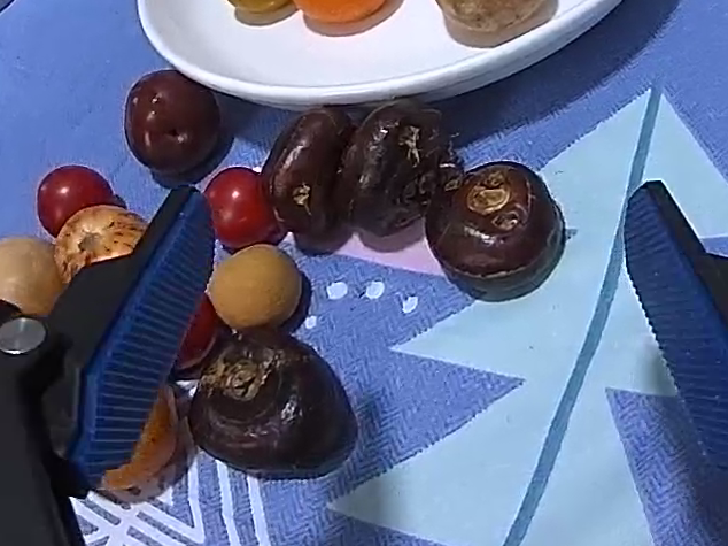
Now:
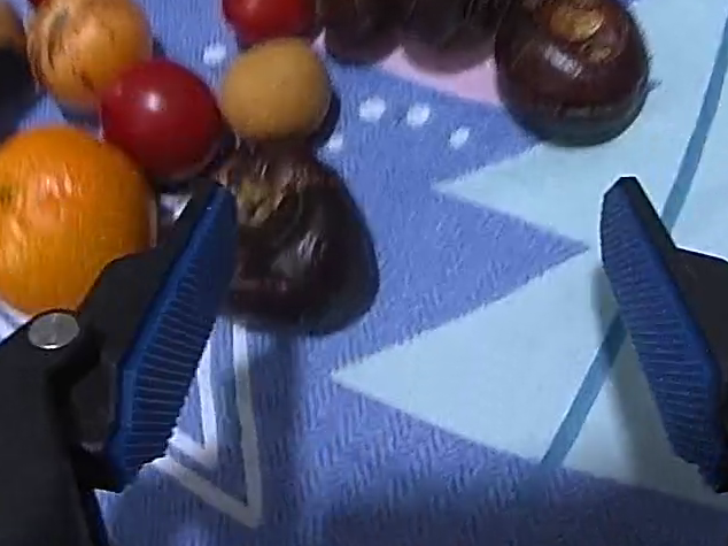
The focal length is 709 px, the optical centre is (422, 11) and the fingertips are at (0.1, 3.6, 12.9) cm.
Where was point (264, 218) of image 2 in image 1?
[254, 394]
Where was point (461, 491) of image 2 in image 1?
out of view
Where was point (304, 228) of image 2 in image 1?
[286, 396]
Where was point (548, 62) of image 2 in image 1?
[467, 237]
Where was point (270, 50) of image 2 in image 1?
[245, 254]
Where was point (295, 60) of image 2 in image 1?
[266, 261]
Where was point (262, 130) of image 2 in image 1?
[246, 321]
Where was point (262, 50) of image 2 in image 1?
[239, 255]
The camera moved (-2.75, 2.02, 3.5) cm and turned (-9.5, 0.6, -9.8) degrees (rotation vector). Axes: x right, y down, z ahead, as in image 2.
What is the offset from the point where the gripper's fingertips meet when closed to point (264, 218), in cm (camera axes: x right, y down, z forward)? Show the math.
In image 1: (254, 394)
Lens distortion: too large to triangulate
Estimated depth: about 14.4 cm
Right of the camera: about -3.4 cm
Down from the camera: about 4.4 cm
Offset = (right, down, depth) - fingertips = (-3.4, 4.4, 14.4) - (0.1, 3.6, 12.9) = (-3.5, 0.8, 1.5) cm
Is that point where the fingertips would close? maybe
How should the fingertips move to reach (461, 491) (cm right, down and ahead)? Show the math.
In image 1: out of view, so can't triangulate
Estimated depth: about 11.7 cm
Right of the camera: about 0.8 cm
Down from the camera: about 9.5 cm
Offset = (right, down, depth) - fingertips = (0.8, 9.5, 11.7) - (0.1, 3.6, 12.9) = (0.7, 5.9, -1.2) cm
Is that point where the fingertips would close? no
